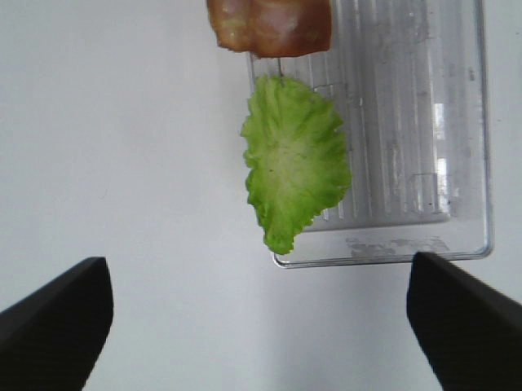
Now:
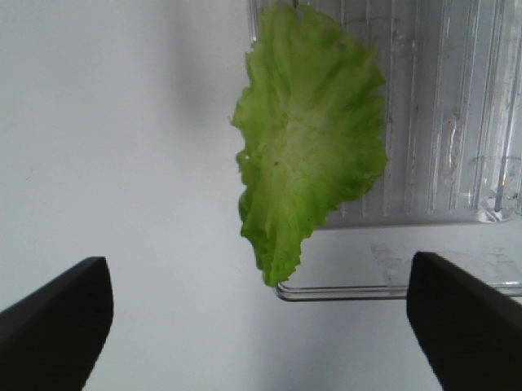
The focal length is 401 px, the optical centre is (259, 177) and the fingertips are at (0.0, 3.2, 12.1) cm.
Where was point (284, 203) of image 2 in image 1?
[278, 200]
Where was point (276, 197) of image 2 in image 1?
[272, 192]
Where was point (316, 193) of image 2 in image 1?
[303, 200]
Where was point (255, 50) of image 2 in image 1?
[253, 97]
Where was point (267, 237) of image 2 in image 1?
[265, 210]
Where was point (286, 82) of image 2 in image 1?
[276, 121]
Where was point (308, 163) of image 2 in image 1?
[296, 177]
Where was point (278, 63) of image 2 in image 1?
[270, 109]
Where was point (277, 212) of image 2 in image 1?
[273, 202]
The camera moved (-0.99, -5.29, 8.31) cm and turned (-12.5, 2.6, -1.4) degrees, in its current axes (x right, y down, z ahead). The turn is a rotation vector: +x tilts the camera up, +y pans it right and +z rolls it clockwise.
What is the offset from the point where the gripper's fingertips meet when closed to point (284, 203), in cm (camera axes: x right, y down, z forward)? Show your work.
Same point in image 1: (278, 200)
Lens distortion: small
Corrected for the turn = (278, 200) rotated by (12.5, -2.6, 1.4) degrees = (260, 112)
Parallax in y = 112 − 203 = -91 px
Pixels from centre = 112 − 177 = -65 px
Depth = (focal length × move down − pixels from centre × move ahead) / parallax = (401 × (-5.29) − (-65) × 8.31) / (-91) = (-2121.29 − (-540.15)) / (-91) = -1581.14 / (-91) = 17.4 cm
Right of the camera = (x − centre x) × depth / focal length = (284 − 259) × 17.4 / 401 = 1.1 cm
Down from the camera = (y − centre y) × depth / focal length = (203 − 177) × 17.4 / 401 = 1.1 cm
Offset = (right, down, depth) − fingertips = (1.1, 1.1, 17.4) − (0.0, 3.2, 12.1) = (1.1, -2.1, 5.3) cm
Between the fingers? no
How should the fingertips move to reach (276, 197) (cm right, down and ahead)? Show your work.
Same point in image 1: (272, 192)
Lens distortion: small
Corrected for the turn = (272, 192) rotated by (12.5, -2.6, 1.4) degrees = (254, 104)
Parallax in y = 104 − 197 = -93 px
Pixels from centre = 104 − 177 = -73 px
Depth = (focal length × move down − pixels from centre × move ahead) / parallax = (401 × (-5.29) − (-73) × 8.31) / (-93) = (-2121.29 − (-606.63)) / (-93) = -1514.66 / (-93) = 16.3 cm
Right of the camera = (x − centre x) × depth / focal length = (276 − 259) × 16.3 / 401 = 0.7 cm
Down from the camera = (y − centre y) × depth / focal length = (197 − 177) × 16.3 / 401 = 0.8 cm
Offset = (right, down, depth) − fingertips = (0.7, 0.8, 16.3) − (0.0, 3.2, 12.1) = (0.7, -2.4, 4.2) cm
Between the fingers? no
